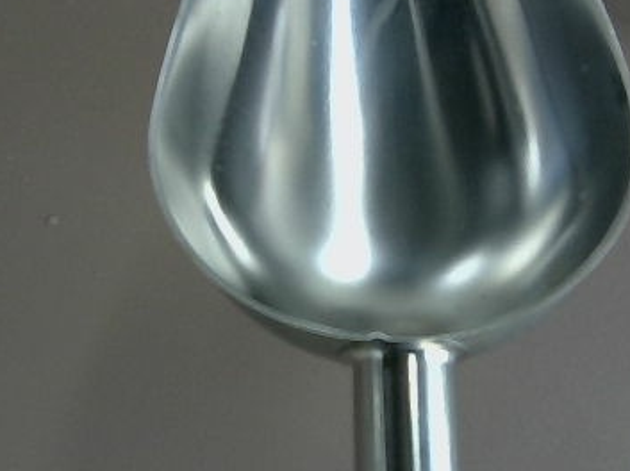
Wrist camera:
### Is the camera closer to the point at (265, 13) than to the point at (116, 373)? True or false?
true

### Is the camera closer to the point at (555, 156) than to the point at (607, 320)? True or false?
true

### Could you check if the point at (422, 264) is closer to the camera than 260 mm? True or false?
true

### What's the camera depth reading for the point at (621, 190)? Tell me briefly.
Approximately 175 mm.

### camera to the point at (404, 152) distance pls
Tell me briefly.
173 mm from the camera.

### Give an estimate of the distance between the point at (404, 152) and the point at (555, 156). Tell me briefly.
Straight line: 32 mm.

